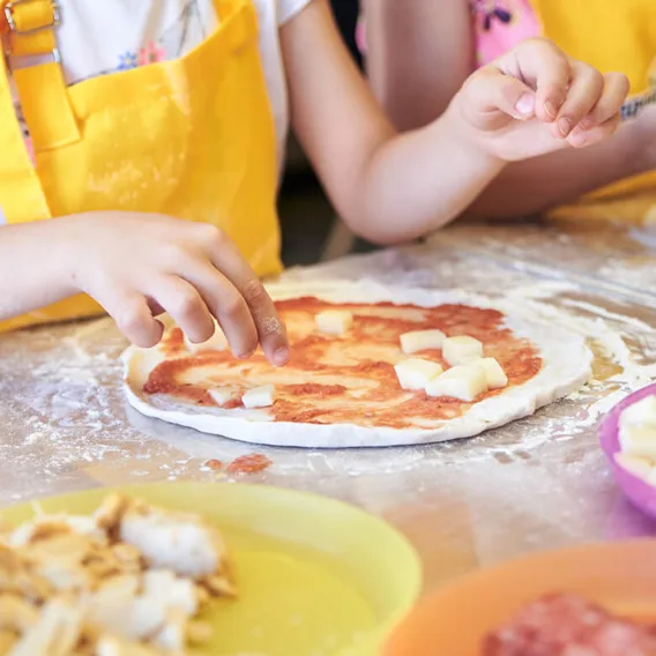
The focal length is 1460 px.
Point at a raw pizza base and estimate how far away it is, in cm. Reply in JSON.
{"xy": [470, 423], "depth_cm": 72.9}
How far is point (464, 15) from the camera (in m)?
1.192
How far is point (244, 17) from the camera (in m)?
1.003
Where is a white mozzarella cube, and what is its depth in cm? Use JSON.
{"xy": [459, 384], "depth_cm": 76.2}
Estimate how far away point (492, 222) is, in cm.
115.5
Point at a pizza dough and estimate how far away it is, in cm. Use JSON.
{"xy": [359, 372], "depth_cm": 81.6}
